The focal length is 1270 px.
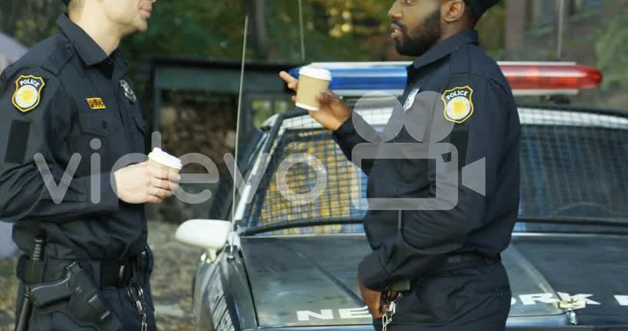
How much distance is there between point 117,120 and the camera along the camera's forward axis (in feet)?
11.6

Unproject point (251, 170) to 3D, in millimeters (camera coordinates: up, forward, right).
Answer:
(-22, 5221, -259)

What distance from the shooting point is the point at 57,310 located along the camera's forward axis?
334 centimetres

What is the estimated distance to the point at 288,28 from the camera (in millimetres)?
24720

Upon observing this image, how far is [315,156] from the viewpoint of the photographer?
5.17 m

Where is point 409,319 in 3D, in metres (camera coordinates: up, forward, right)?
(-0.40, 3.31, 0.25)

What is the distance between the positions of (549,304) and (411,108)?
0.79 meters

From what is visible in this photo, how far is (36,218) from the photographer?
3418 mm

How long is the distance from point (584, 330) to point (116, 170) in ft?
4.57

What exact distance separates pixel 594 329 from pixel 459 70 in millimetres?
874

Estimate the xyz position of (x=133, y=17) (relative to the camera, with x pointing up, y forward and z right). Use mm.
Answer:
(425, 3627, -518)

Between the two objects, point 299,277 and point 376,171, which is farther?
point 299,277

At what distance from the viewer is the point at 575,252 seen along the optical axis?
14.8 feet

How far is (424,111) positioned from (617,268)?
124 cm

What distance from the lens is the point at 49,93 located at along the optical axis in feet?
11.0

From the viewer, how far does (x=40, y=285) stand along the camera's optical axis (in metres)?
3.33

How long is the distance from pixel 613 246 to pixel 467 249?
1531 millimetres

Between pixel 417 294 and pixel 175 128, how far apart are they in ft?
68.4

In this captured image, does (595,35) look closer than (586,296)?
No

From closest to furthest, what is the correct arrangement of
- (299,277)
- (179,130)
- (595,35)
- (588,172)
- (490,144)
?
(490,144) → (299,277) → (588,172) → (595,35) → (179,130)

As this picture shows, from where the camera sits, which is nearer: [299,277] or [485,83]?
[485,83]

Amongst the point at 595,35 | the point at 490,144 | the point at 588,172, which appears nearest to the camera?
the point at 490,144

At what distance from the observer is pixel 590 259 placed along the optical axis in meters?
4.39
